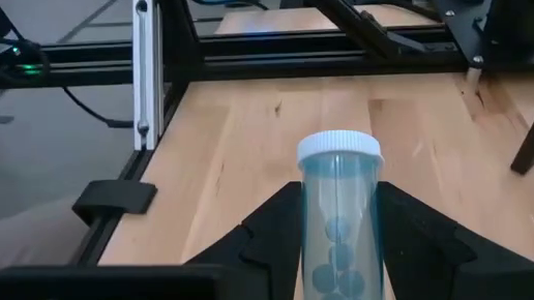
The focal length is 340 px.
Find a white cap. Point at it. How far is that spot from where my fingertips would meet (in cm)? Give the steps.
Where the fingertips would meet: at (342, 191), depth ≈ 10.9 cm
White cap: at (329, 141), depth ≈ 9.8 cm
Ahead = object depth - fingertip depth = 9.8 - 10.9 = -1.1 cm
Right of the fingertips ≈ -0.5 cm
Down from the fingertips ≈ -1.7 cm
Straight-line distance = √(ahead² + right² + down²) = √((-1.1)² + (-0.5)² + (-1.7)²) = 2.1 cm
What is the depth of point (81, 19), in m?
2.695
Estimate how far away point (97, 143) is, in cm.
163.0
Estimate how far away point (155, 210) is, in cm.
25.7
